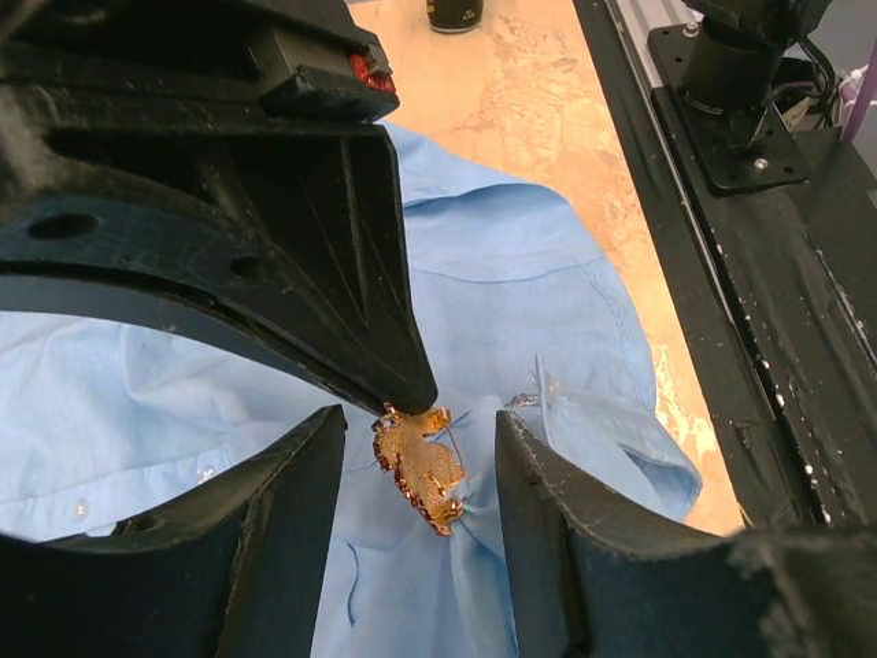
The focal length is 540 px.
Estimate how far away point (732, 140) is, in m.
0.404
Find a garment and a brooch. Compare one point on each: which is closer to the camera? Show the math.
Garment: pixel (119, 414), depth ≈ 34.7 cm
Brooch: pixel (425, 466), depth ≈ 14.4 cm
Comparison: 14.4 < 34.7
Closer to the camera: brooch
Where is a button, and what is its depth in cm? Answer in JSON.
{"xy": [80, 510], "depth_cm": 32.4}
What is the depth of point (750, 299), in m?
0.350
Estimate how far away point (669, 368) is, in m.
0.337
